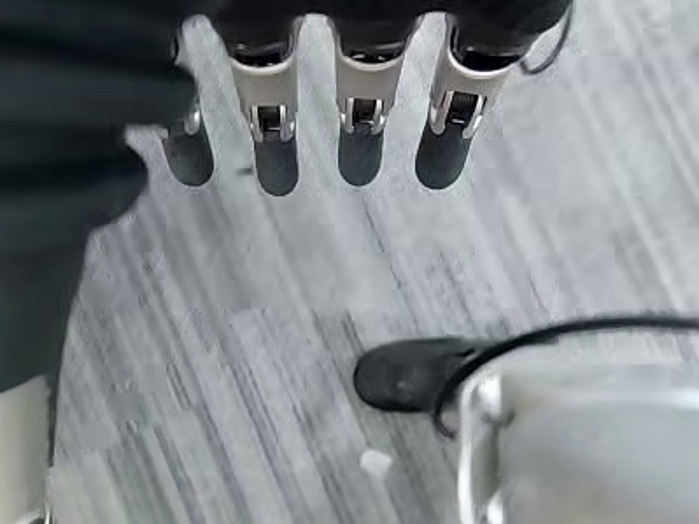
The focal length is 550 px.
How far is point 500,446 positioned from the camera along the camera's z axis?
23.5cm

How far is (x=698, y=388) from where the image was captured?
0.605ft

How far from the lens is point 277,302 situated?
53.7cm

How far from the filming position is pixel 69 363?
21.27 inches

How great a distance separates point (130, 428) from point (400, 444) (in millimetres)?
269

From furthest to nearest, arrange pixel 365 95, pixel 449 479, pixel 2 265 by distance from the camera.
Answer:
1. pixel 449 479
2. pixel 365 95
3. pixel 2 265

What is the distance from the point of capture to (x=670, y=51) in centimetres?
54.9

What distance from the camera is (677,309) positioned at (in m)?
0.525

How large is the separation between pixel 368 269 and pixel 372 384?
0.357ft

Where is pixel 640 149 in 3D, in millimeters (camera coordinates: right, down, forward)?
(245, -94, 541)

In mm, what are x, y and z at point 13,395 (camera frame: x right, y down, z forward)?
(-38, 15, 57)

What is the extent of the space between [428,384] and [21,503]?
44.0 cm

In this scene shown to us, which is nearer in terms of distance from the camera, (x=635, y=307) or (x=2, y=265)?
(x=2, y=265)

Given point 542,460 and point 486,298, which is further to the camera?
point 486,298

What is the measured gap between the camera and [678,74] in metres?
0.547

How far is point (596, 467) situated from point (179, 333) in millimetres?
444

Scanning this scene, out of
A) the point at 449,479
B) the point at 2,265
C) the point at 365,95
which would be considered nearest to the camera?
the point at 2,265

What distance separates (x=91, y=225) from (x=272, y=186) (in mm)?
136

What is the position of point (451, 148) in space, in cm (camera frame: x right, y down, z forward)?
(2.9, -3.3, 17.8)

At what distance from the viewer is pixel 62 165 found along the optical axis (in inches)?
2.09

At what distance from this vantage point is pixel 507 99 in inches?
21.62

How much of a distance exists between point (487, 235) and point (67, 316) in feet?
1.635

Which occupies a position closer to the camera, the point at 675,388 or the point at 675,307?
the point at 675,388
